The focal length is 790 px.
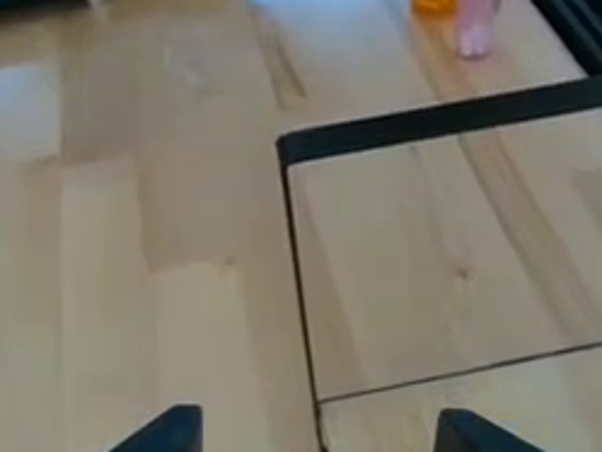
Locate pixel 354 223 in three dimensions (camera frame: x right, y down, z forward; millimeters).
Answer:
(28, 0, 436)

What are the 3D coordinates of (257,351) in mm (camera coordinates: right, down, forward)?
(-22, 62, 381)

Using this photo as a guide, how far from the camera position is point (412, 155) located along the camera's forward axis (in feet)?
1.544

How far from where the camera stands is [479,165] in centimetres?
46.1

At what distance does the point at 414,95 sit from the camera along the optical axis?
511 mm

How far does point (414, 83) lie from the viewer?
519 millimetres

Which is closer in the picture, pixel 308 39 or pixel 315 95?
pixel 315 95

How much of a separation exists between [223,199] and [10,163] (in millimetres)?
147

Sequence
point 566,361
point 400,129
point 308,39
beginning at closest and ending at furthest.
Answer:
1. point 400,129
2. point 566,361
3. point 308,39

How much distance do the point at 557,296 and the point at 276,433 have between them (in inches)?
6.11

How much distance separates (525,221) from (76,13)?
1.251 feet

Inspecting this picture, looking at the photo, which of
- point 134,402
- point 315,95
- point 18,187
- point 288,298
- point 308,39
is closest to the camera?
point 134,402

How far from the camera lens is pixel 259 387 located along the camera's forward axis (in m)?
0.367

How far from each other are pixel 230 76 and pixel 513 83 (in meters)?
0.183

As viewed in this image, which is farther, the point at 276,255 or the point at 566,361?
the point at 276,255

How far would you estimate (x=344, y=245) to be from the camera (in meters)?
0.425

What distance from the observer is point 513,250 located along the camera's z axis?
0.415 m

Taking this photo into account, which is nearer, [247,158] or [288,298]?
[288,298]

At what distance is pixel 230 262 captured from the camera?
1.388ft

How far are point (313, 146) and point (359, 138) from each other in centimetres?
1.2

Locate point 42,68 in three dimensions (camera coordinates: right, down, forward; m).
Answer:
(-0.186, -0.112, 0.564)

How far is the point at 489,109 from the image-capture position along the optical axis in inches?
8.20

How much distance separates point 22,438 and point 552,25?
442 millimetres
